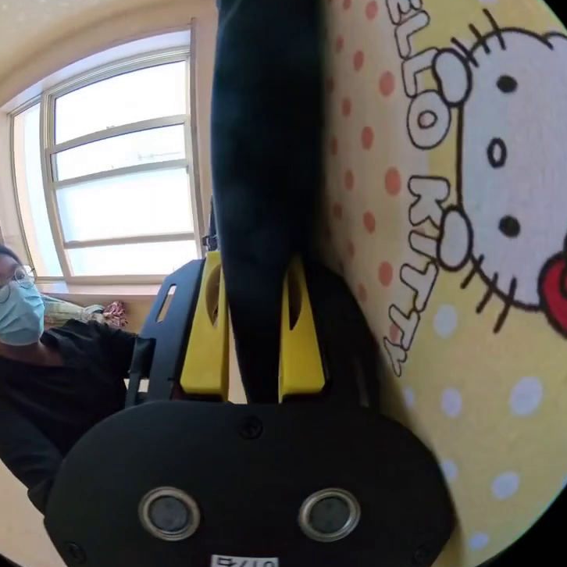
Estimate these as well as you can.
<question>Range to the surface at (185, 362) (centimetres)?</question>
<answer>6.5 cm</answer>
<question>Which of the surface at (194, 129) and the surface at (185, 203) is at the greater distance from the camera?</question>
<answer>the surface at (185, 203)</answer>
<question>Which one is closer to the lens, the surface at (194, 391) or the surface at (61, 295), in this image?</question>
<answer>the surface at (194, 391)</answer>
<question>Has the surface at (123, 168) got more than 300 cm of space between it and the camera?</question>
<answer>no</answer>
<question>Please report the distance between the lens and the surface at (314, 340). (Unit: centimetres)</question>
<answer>7.6 cm</answer>
